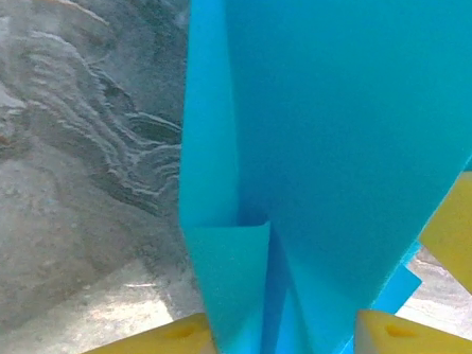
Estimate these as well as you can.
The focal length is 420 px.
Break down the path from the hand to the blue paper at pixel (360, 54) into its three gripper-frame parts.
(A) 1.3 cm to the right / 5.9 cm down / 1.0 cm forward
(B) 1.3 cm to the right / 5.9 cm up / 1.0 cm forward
B
